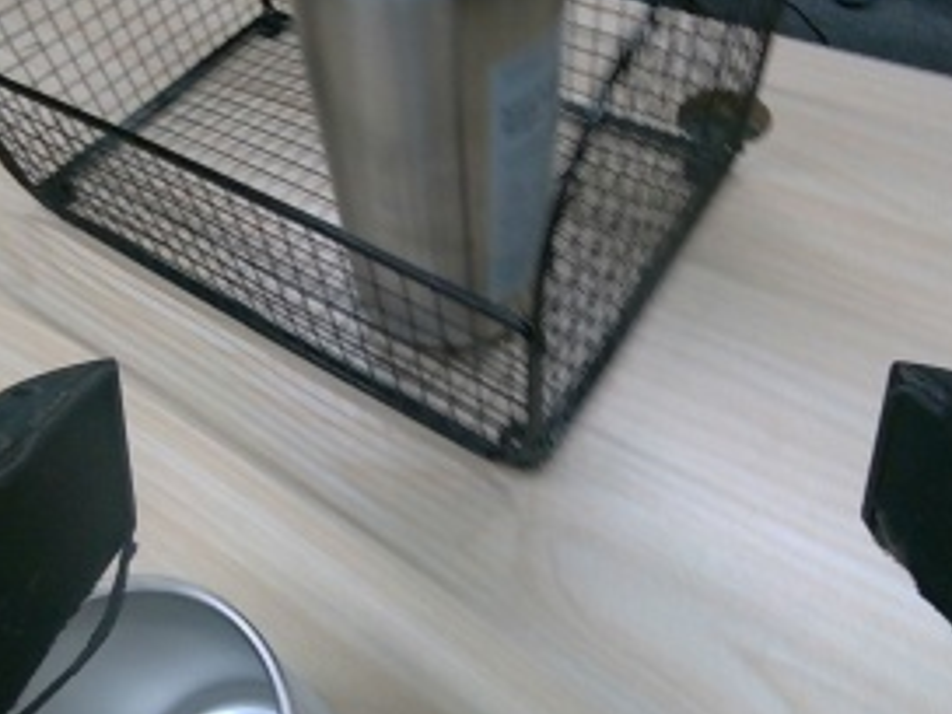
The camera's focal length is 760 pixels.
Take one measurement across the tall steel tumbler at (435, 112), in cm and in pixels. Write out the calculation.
True size ≈ 7.9 cm
Endpoints: (316, 112), (558, 112)
Apparent size = 558 - 316 = 242 px
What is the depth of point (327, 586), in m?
0.280
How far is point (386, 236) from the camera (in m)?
0.276
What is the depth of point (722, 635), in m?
0.257
